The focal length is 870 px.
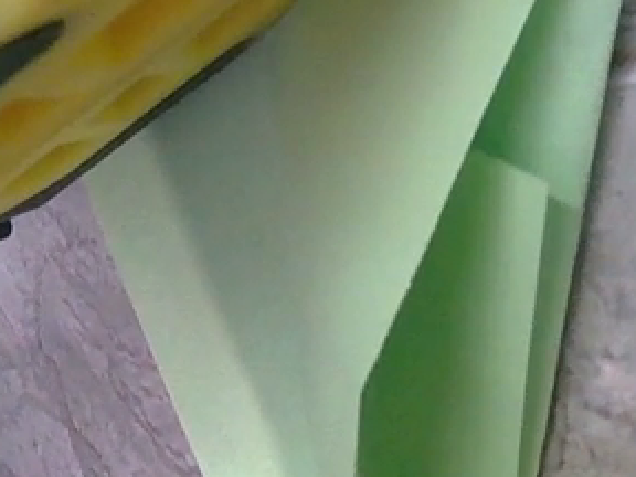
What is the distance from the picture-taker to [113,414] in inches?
5.65

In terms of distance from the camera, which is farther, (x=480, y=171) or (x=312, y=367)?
(x=312, y=367)

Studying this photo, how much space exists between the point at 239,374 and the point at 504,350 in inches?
1.74

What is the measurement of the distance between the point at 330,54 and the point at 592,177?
30 millimetres

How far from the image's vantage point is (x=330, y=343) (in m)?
0.093

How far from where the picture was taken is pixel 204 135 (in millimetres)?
106

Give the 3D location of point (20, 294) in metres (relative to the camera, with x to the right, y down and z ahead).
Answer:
(-0.057, 0.011, 0.167)

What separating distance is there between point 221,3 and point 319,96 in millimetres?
21

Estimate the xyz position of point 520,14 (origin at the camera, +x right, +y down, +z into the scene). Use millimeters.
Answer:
(16, -17, 68)

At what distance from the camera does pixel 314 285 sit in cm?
9.3

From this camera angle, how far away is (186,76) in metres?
0.087

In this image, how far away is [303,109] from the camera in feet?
0.294

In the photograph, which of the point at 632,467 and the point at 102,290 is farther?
the point at 102,290

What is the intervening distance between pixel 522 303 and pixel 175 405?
0.217 ft

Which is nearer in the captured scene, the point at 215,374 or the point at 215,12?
the point at 215,12

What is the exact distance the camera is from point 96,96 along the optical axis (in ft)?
0.221

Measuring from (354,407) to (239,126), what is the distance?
3.4cm

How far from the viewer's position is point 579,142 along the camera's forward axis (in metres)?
0.066

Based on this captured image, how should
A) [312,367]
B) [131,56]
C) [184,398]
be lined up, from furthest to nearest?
[184,398] > [312,367] > [131,56]

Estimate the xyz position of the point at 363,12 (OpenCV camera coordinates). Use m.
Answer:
(0.004, -0.020, 0.080)

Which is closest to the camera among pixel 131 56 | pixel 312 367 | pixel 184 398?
pixel 131 56

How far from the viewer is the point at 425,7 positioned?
0.244 feet
